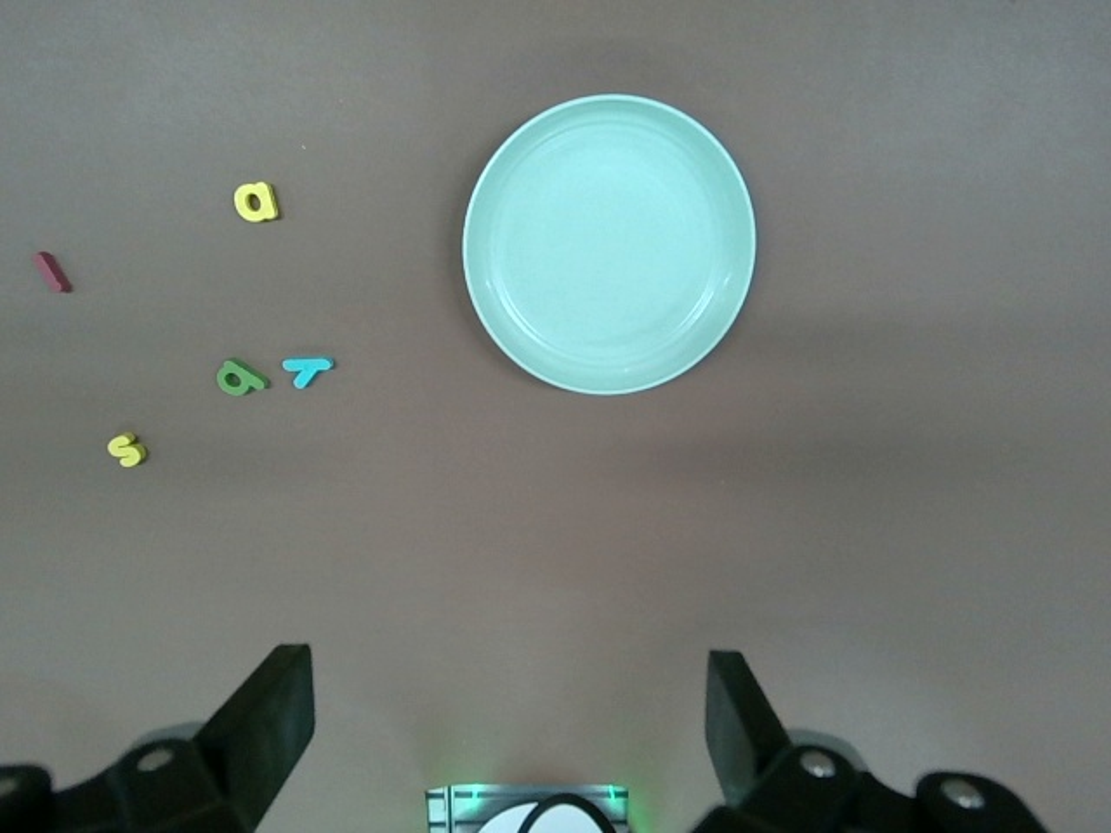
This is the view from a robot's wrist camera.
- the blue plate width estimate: 0.20m
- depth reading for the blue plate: 0.47m
